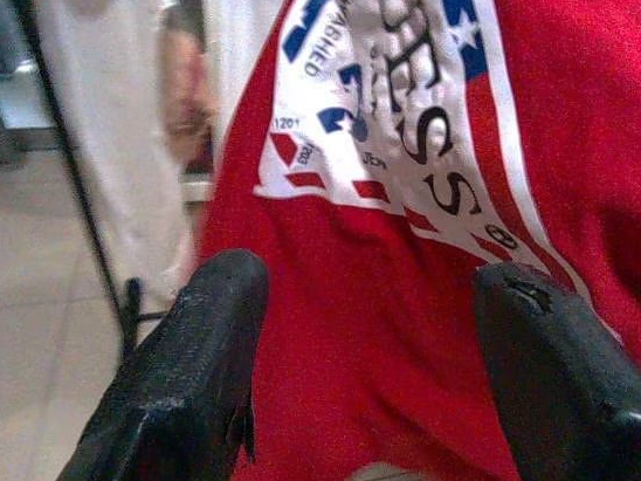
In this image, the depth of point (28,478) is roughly 80.9 centimetres.
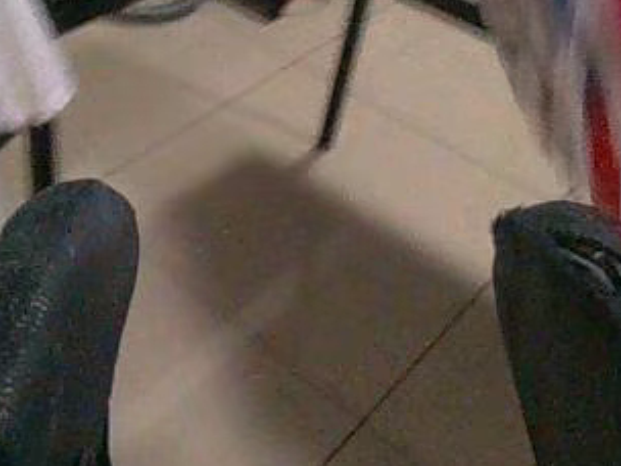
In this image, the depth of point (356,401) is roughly 100.1 centimetres.
